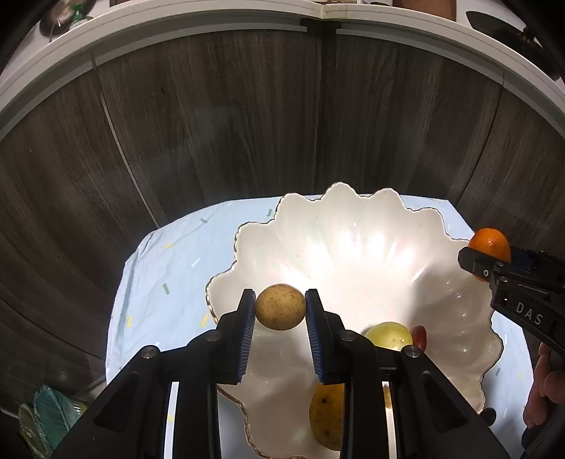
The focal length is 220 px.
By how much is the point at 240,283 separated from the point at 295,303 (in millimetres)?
87

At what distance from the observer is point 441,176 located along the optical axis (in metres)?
0.32

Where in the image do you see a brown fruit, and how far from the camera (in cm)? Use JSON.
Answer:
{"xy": [281, 307], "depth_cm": 10.3}

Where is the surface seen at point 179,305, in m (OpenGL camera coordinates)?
(-0.110, -0.072, -0.214)

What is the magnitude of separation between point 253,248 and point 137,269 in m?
0.17

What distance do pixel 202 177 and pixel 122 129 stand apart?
179 millimetres

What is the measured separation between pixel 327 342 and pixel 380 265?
0.633 ft

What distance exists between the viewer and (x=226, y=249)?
10.37 inches

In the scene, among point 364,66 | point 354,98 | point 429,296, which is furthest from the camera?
point 354,98

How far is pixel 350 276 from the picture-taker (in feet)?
0.76

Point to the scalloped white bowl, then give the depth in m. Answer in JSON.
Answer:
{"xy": [352, 246], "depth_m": 0.241}

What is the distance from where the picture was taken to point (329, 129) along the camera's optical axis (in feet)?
1.57

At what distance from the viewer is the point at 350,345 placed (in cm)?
6.7

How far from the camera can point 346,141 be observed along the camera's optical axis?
46.2cm

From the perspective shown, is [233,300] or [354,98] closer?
[233,300]

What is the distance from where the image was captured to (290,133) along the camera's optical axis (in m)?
0.46

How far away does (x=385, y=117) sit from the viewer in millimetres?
348

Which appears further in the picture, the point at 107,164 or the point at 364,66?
the point at 364,66

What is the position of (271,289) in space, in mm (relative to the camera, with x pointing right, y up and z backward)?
(-4, -25, -108)
